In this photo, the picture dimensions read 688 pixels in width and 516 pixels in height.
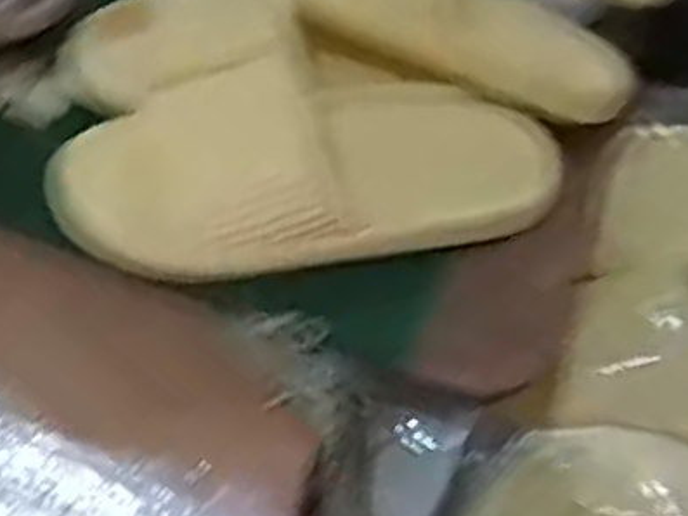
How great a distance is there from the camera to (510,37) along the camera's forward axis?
67.4 centimetres

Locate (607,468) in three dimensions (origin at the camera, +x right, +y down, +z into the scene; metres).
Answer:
(0.142, 0.118, 0.673)

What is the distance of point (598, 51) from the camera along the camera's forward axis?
0.702 m

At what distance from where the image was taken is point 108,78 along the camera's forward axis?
66.2 cm

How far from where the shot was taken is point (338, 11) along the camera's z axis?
0.644m

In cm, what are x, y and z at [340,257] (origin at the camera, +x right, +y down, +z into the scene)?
(-0.4, 0.0, 62.5)

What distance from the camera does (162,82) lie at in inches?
25.84

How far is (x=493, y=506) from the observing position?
66.8 centimetres

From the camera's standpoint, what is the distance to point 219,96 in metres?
0.627

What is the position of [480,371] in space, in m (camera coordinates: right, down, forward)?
(0.066, 0.058, 0.605)

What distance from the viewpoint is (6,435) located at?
52.6 cm

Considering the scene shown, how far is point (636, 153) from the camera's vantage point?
76.8cm
